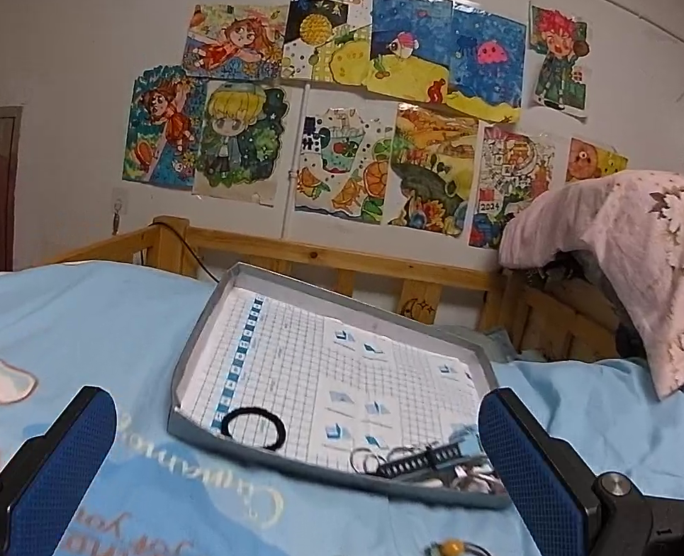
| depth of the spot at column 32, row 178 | 123.8 cm |
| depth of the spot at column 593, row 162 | 126.7 cm |
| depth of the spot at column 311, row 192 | 127.3 cm |
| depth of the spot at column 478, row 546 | 31.0 cm |
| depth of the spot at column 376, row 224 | 129.8 cm |
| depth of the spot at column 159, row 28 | 114.4 cm |
